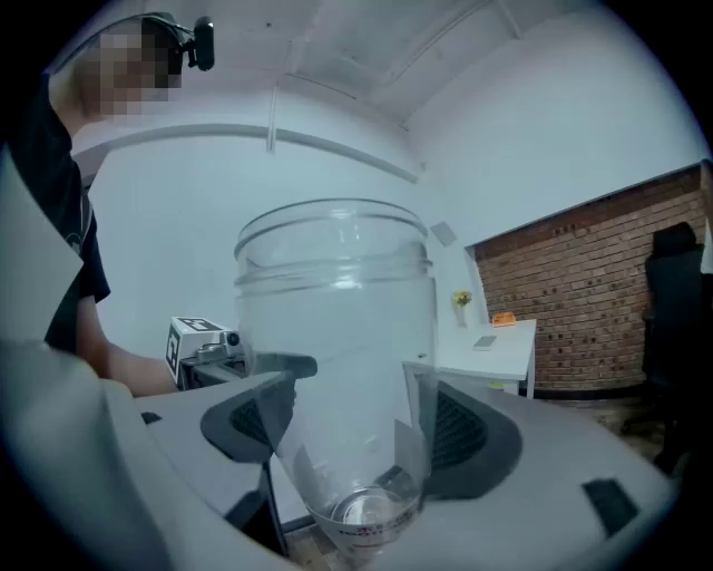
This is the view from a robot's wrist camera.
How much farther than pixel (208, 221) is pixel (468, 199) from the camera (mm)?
Just about 672 mm.
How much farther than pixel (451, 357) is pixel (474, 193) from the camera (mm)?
Just about 400 mm.
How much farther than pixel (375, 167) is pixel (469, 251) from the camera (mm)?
Just about 185 mm.
